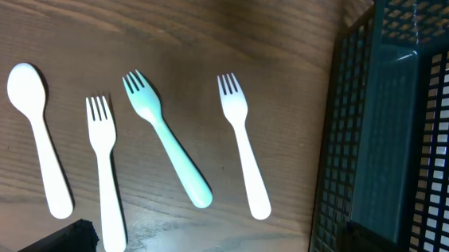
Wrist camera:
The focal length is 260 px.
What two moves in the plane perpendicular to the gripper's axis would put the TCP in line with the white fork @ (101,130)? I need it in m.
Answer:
0.114 m to the left, 0.031 m down
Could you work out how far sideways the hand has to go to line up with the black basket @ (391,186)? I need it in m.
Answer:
0.200 m to the right
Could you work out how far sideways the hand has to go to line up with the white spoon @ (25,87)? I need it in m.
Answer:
0.187 m to the left
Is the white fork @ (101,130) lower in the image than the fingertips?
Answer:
no
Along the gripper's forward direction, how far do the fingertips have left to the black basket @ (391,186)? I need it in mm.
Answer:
168 mm
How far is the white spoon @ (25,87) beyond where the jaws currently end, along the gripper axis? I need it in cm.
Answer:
18.1 cm
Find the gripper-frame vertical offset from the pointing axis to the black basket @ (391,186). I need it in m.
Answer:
0.098 m down
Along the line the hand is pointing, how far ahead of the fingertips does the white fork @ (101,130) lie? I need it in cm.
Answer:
17.0 cm
